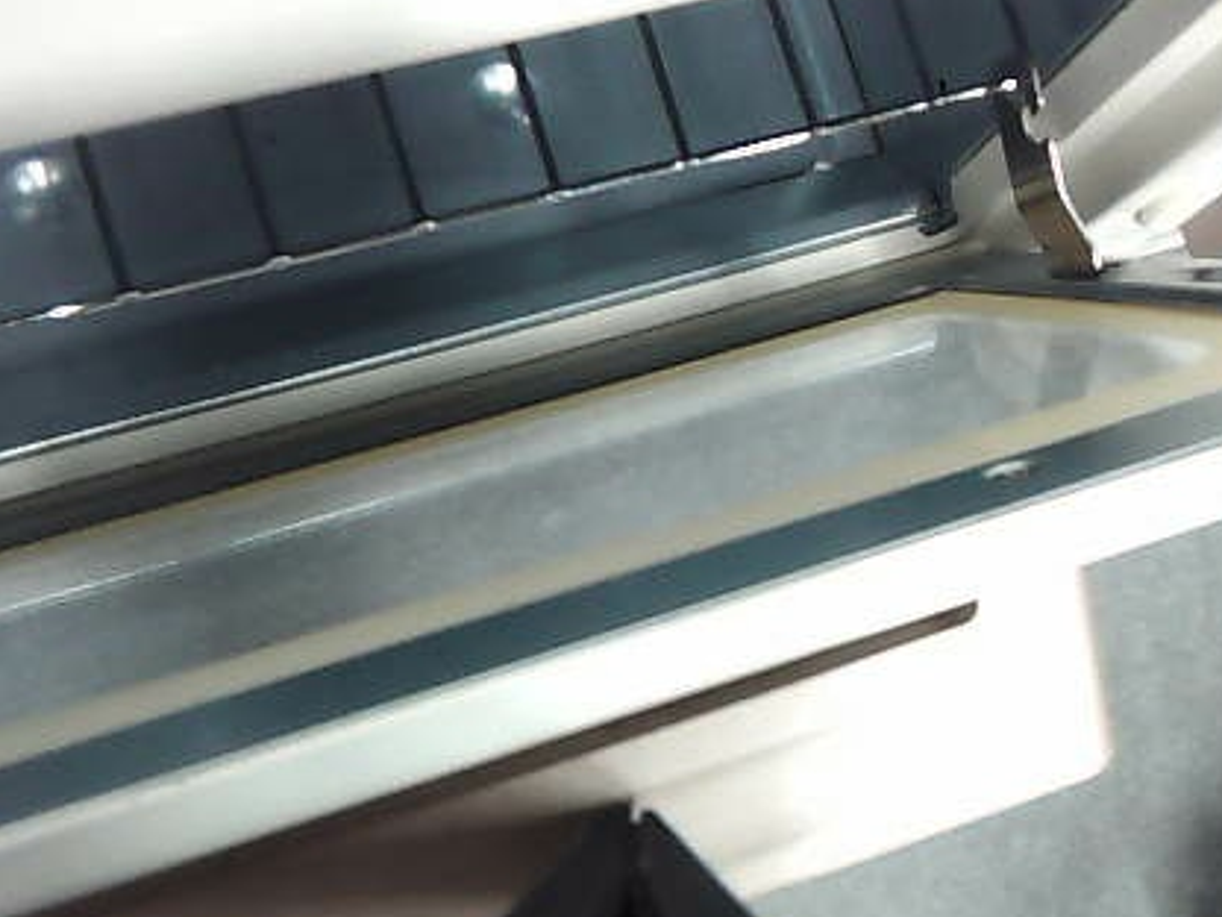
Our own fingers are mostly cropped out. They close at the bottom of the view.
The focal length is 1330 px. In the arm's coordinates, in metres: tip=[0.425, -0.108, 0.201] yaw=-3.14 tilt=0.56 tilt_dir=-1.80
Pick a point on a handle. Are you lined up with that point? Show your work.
Handle: at (841, 580)
Going straight down, the gripper lands at: (533, 872)
Offset right in the image ≈ 0.017 m
Offset up in the image ≈ 0.030 m
Image right, in the arm's axes = (cos(yaw), sin(yaw)) = (cos(-3.14), sin(-3.14)) = (-1.000, -0.002)
Image up, in the arm's axes = (-sin(yaw), cos(yaw)) = (0.002, -1.000)
Move = offset right × image right + offset up × image up = 0.017 × (-1.000, -0.002) + 0.030 × (0.002, -1.000) = (-0.017, -0.030) m
Target = tip + move = (0.425, -0.108) + (-0.017, -0.030) = (0.408, -0.138) m
Distance to move = √((-0.017)² + (-0.030)²) = 0.034 m
Lined up (within 0.02 m)? 0.034 ≥ 0.02, so no
